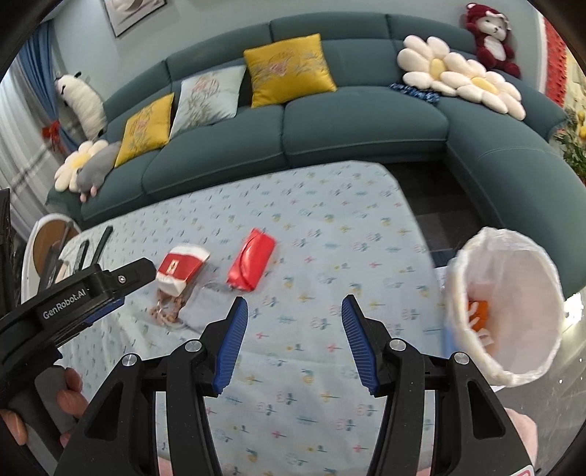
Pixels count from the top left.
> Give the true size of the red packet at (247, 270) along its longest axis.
9.6 centimeters.
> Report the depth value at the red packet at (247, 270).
32.9 centimeters.
